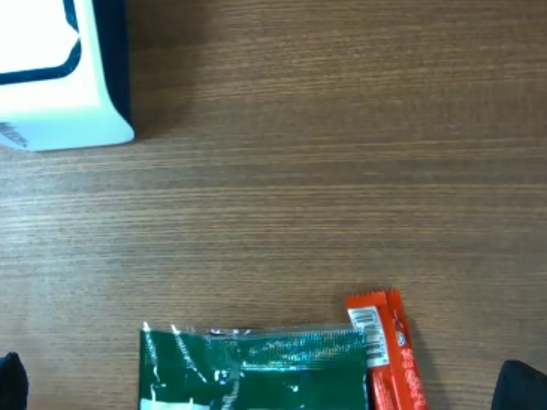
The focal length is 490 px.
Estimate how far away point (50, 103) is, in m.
0.255
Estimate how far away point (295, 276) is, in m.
0.289
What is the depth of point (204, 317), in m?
0.295
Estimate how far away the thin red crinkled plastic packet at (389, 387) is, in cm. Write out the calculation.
True span ≈ 2.7 cm
Edges: (372, 392), (420, 379)
Apparent span = √((420 - 372)² + (392 - 379)²) = 50 px
Distance = focal length × true span / apparent span = 490 × 2.7 / 50 = 26.5 cm
